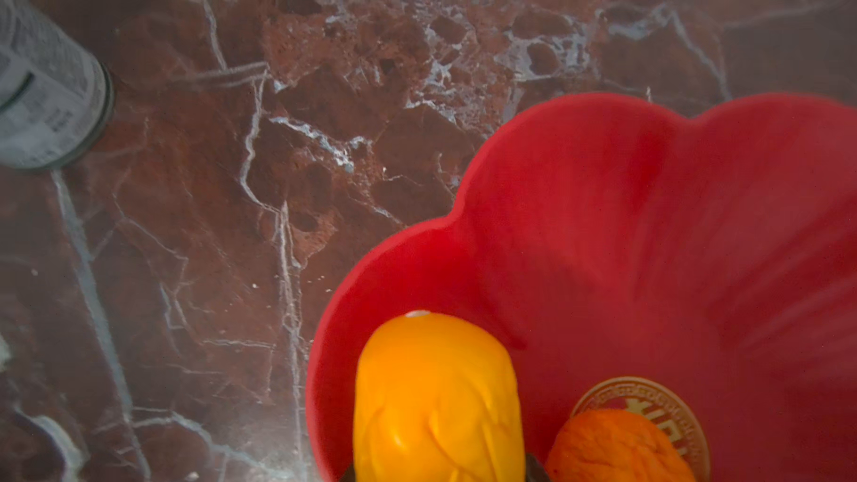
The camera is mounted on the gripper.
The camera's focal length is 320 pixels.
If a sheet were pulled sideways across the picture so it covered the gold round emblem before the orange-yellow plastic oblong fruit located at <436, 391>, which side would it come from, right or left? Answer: right
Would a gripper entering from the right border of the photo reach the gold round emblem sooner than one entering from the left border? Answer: yes
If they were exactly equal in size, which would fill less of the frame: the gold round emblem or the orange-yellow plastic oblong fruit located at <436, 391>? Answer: the gold round emblem
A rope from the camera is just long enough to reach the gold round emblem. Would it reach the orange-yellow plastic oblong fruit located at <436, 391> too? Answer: yes
